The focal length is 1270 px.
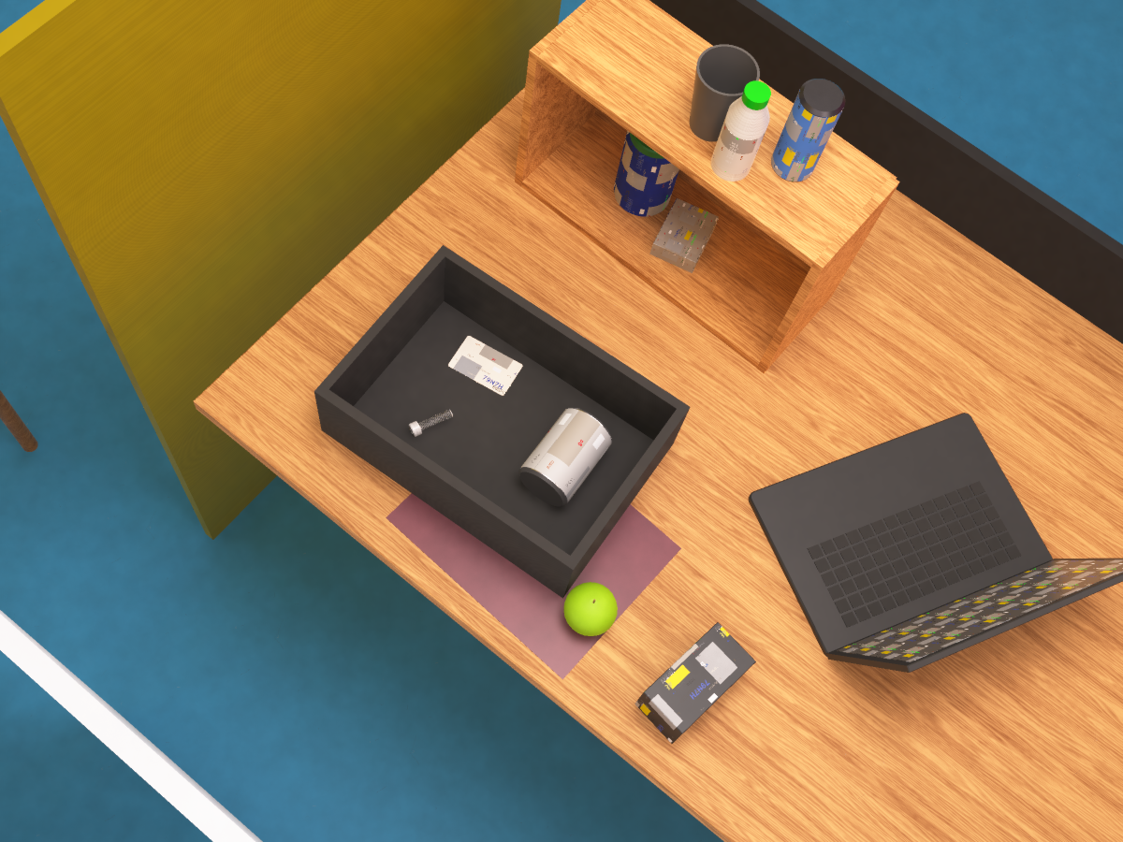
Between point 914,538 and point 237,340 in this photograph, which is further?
point 237,340

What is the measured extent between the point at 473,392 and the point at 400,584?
78.3 cm

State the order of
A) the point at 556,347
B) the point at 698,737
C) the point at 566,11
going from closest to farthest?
the point at 698,737
the point at 556,347
the point at 566,11

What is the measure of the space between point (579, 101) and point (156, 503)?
115.3cm

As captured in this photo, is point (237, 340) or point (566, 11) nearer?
point (237, 340)

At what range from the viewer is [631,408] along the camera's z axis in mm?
1645

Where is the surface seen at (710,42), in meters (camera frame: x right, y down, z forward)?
(0.225, -0.571, 1.916)

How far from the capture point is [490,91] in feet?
6.902

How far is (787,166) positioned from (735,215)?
31.8cm

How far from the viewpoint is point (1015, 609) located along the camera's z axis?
4.764 ft

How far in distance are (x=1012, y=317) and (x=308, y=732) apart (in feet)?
4.465

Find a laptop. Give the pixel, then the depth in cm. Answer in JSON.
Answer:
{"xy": [916, 550], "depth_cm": 164.4}

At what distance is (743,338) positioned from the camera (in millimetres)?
1744

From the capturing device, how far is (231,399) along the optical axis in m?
1.647

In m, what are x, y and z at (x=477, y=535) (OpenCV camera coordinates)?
(-0.105, 0.144, 1.592)

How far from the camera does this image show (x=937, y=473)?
169.1cm

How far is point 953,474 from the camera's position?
1693mm

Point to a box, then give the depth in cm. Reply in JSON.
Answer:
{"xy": [684, 235], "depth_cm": 176.7}

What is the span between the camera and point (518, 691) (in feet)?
7.557
